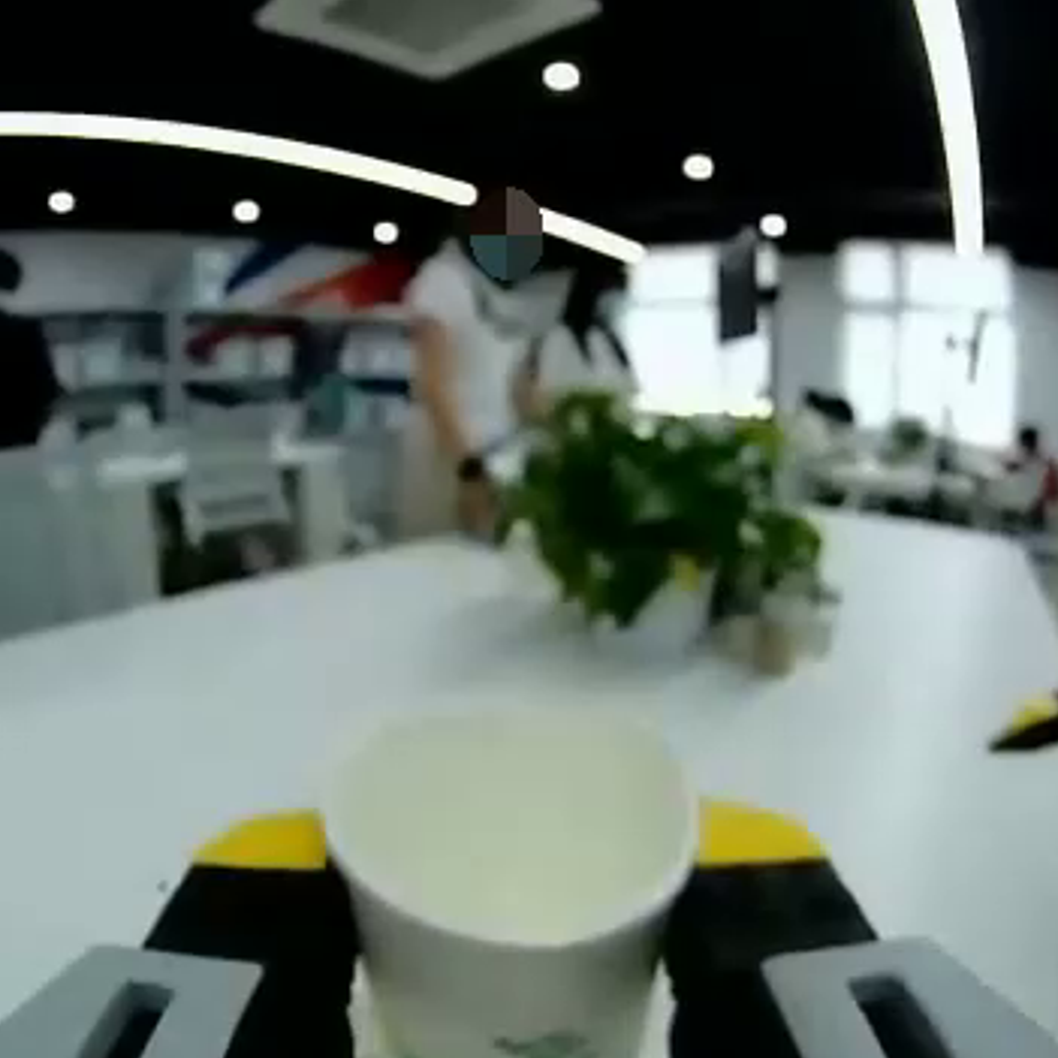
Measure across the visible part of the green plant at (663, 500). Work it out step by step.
True size ~ 21.2 cm
Edge pixels: (649, 599), (676, 417)
Apparent size = sqrt((676 - 649)**2 + (599 - 417)**2) = 184 px
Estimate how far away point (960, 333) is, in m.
3.98
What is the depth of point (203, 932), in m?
0.07
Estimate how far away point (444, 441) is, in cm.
147.3
